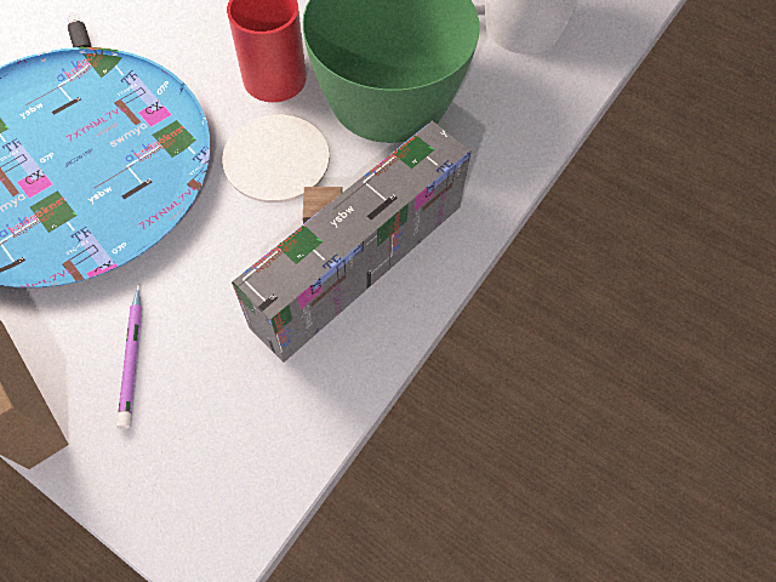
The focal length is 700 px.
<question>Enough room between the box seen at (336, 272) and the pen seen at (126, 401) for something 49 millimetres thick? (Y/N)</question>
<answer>Y</answer>
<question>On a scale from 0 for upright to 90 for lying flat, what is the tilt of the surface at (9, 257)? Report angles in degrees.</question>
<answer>88</answer>
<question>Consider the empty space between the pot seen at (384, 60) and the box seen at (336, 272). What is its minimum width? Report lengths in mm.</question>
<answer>30</answer>
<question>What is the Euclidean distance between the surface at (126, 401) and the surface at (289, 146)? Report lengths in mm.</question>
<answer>280</answer>
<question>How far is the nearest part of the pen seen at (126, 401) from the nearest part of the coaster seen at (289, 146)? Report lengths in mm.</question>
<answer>126</answer>
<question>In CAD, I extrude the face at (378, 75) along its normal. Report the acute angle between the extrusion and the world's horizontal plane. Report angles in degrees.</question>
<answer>90</answer>
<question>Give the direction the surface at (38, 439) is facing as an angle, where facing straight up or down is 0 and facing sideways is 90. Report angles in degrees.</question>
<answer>90</answer>
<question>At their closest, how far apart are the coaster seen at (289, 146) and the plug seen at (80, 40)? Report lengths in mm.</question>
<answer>188</answer>
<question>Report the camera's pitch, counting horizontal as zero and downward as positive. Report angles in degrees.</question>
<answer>63</answer>
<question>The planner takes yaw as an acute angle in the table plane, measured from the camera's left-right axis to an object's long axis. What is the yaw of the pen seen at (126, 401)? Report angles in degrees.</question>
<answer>86</answer>
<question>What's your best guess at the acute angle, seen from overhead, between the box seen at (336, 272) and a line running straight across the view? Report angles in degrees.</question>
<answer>45</answer>
